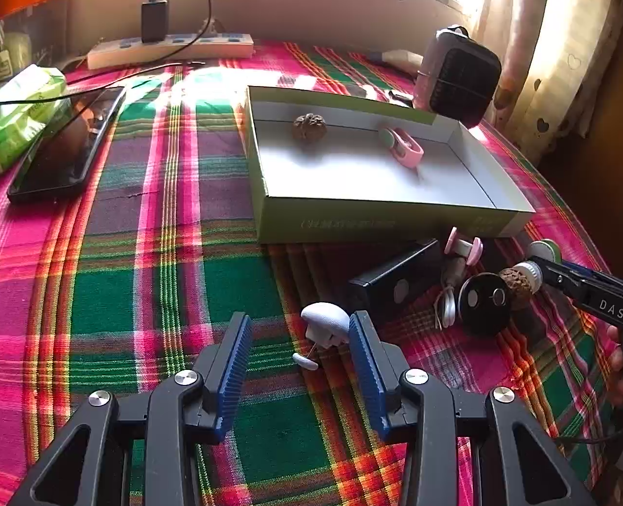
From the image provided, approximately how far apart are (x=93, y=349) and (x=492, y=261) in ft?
0.90

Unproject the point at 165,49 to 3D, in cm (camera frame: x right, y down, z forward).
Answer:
(-20.3, -28.7, 31.4)

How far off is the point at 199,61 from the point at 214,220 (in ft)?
1.02

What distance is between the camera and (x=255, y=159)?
167mm

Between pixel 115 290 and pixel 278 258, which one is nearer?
pixel 115 290

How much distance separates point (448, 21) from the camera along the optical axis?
52.2 cm

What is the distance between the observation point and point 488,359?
0.515 ft

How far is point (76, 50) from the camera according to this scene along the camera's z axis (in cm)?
34.1

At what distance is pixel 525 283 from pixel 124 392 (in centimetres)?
24.2

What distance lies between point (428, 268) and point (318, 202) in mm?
74

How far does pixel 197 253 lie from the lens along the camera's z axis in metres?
0.16

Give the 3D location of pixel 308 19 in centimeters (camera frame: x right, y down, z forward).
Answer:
(0.0, -47.3, 47.3)

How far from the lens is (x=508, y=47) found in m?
0.39

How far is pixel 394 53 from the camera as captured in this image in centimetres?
49.3

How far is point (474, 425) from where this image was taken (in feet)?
0.21

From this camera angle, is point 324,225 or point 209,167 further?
point 209,167

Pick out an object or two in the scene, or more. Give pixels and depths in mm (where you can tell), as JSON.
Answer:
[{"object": "green wipes pack", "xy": [8, 117]}, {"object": "shallow green-sided box", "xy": [378, 217], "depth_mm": 171}, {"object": "black block", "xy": [392, 285], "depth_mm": 146}, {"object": "walnut", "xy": [310, 126], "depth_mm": 227}, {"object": "phone", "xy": [67, 147], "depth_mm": 179}, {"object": "black disc", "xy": [485, 302], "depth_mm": 161}]
